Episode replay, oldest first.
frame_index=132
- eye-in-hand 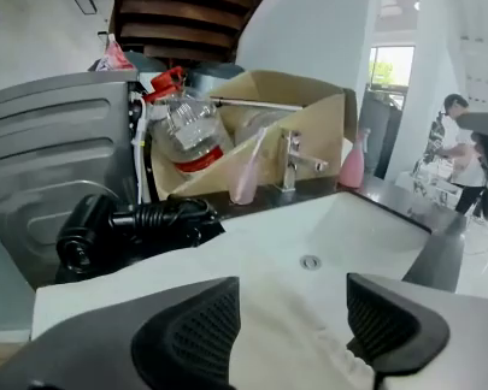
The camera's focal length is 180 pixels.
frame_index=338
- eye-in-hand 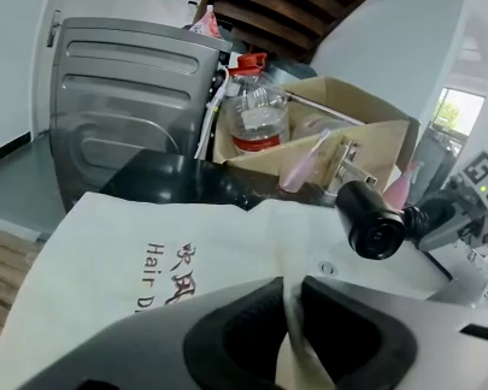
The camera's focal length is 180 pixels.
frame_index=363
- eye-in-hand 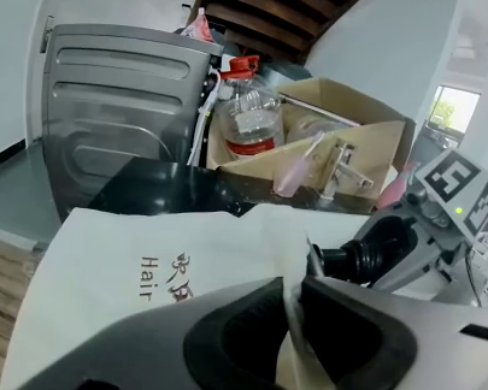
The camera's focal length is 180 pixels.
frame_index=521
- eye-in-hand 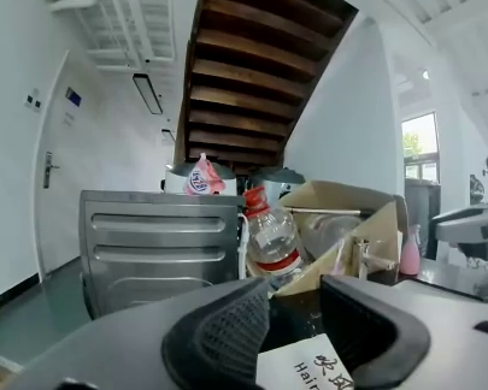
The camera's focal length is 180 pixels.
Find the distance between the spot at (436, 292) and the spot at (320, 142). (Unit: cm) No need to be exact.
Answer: 166 centimeters
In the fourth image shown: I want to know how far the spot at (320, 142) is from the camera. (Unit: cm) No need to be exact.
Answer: 172 centimeters
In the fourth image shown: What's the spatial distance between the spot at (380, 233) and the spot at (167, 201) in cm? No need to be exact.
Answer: 73 centimeters
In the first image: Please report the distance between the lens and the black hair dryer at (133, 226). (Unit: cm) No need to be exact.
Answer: 28 centimeters
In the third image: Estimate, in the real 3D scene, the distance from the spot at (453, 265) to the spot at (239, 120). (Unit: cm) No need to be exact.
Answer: 65 centimeters
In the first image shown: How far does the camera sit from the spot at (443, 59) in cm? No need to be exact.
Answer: 66 centimeters
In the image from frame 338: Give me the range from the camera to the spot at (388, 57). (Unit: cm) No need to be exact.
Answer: 80 centimeters
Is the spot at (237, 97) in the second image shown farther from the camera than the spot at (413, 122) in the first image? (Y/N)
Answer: N
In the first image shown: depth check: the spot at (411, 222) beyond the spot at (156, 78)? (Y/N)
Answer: N
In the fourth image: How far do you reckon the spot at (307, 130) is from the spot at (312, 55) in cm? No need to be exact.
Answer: 85 centimeters
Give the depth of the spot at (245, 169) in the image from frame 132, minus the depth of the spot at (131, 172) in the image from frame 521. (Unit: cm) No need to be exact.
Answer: -279 centimeters
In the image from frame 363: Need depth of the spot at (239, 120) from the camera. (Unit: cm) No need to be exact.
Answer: 60 centimeters
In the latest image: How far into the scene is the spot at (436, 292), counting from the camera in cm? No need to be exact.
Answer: 34 centimeters
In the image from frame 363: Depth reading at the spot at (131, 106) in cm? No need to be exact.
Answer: 45 centimeters
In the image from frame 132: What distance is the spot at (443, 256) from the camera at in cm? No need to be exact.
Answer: 22 centimeters
